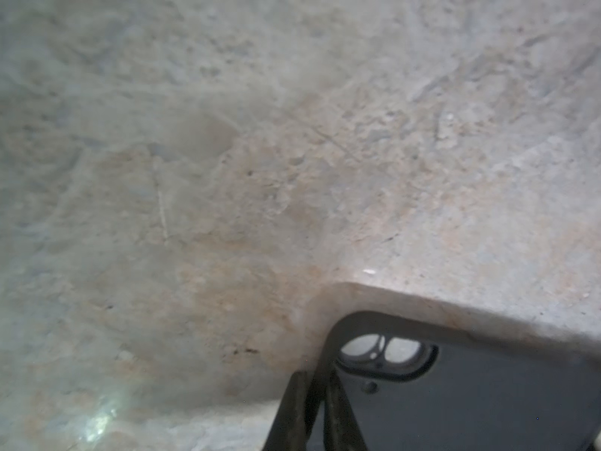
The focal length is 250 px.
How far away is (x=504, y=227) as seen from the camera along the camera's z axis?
0.280 ft

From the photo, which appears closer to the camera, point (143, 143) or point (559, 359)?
point (143, 143)

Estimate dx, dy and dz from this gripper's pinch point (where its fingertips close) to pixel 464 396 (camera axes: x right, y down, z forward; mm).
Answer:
(67, 11, 9)

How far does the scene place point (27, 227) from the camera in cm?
7.3

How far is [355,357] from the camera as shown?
0.298 feet

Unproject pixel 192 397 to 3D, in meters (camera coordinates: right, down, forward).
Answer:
(-0.039, 0.058, 0.090)

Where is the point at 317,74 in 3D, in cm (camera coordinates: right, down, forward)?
(0.5, -3.8, 7.0)

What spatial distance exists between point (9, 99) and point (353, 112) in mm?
87

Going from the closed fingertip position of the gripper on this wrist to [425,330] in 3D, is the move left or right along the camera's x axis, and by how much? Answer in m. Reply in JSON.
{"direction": "right", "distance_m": 0.045}

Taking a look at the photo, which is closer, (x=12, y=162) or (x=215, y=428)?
(x=12, y=162)

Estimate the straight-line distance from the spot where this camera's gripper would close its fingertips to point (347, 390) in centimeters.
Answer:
1.6

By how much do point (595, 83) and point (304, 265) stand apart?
0.341ft

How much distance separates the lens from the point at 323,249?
0.082m

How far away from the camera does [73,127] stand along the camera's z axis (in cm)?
6.9

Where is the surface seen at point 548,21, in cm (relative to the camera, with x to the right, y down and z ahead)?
(7.0, -5.3, 7.2)

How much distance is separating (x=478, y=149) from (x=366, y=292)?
0.056m

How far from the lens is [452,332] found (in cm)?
9.3

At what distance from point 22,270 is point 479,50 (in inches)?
5.66

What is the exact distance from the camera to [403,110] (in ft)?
0.244

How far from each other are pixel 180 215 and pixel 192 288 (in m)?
0.022

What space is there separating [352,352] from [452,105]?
83 millimetres

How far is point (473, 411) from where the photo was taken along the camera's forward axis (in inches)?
4.04

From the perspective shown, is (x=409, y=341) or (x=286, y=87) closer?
(x=286, y=87)

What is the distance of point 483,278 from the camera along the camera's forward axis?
89 millimetres

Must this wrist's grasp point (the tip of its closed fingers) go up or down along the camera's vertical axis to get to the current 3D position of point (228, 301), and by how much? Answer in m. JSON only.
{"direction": "up", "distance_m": 0.033}
